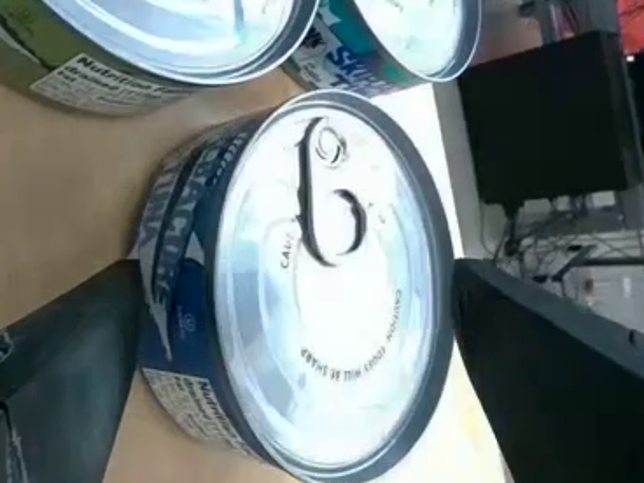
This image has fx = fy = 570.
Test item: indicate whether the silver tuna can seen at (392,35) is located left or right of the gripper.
It's right for the silver tuna can seen at (392,35).
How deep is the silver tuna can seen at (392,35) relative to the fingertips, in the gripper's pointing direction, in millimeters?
Around 60 millimeters to go.
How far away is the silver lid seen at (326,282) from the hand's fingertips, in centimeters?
Roughly 1.1 centimeters.
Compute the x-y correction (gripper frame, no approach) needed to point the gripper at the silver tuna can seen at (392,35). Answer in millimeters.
The sideways and vertical offset from the gripper's axis to the silver tuna can seen at (392,35) is 25 millimeters to the right and 41 millimeters up.
